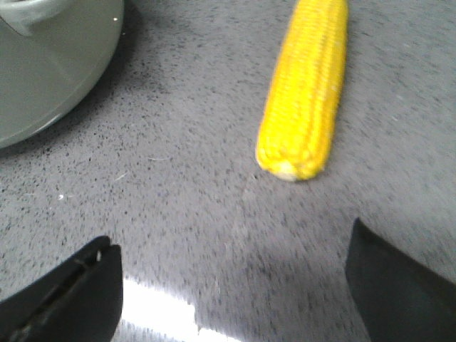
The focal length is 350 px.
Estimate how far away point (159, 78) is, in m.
0.30
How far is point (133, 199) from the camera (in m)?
0.27
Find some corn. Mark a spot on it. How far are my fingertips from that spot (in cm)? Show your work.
Where the fingertips would meet: pixel (234, 258), depth ≈ 11.7 cm
Corn: pixel (296, 128), depth ≈ 22.8 cm
Forward = object depth - fingertip depth = 22.8 - 11.7 = 11.1 cm
Right of the fingertips ≈ 4.3 cm
Down from the fingertips ≈ -5.4 cm
Straight-line distance = √(forward² + right² + down²) = √(11.1² + 4.3² + (-5.4)²) = 13.1 cm
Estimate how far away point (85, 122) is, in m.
0.30
